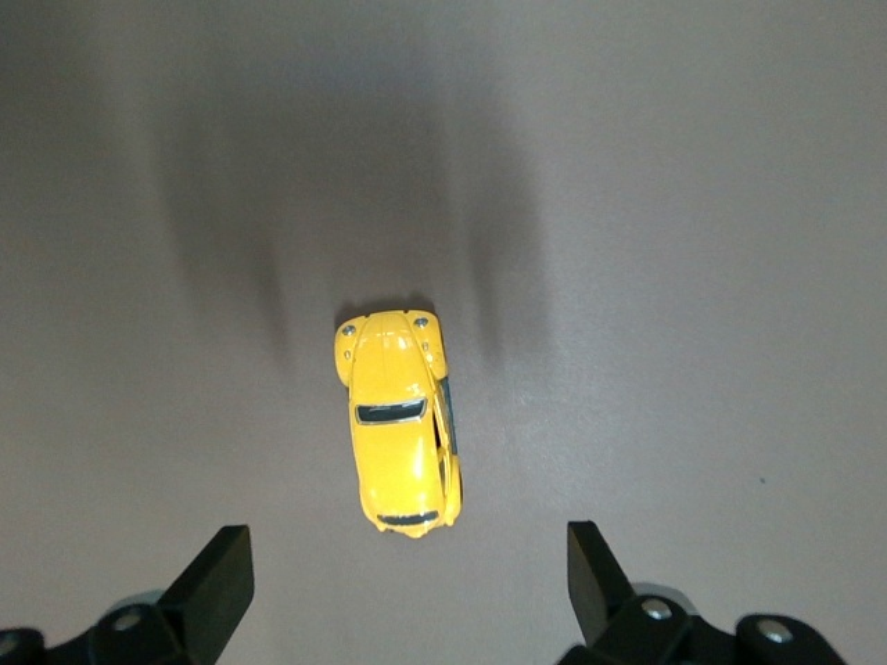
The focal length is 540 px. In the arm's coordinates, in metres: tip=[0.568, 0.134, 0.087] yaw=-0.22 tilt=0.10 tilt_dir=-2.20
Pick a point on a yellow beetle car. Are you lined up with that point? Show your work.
Yellow beetle car: at (397, 428)
Going straight down, the gripper lands at: (422, 464)
Gap right in the picture ≈ -0.010 m
Gap up in the picture ≈ 0.015 m
Picture right, in the arm's axes = (cos(yaw), sin(yaw)) = (cos(-0.22), sin(-0.22)) = (0.976, -0.218)
Picture up, in the arm's axes = (-sin(yaw), cos(yaw)) = (0.218, 0.976)
Move = gap right × picture right + gap up × picture up = -0.010 × (0.976, -0.218) + 0.015 × (0.218, 0.976) = (-0.006, 0.017) m
New position = tip + move = (0.568, 0.134) + (-0.006, 0.017) = (0.562, 0.151) m
Length of the move = √((-0.006)² + 0.017²) = 0.018 m
Lined up (within 0.02 m)? 0.018 < 0.02, so yes
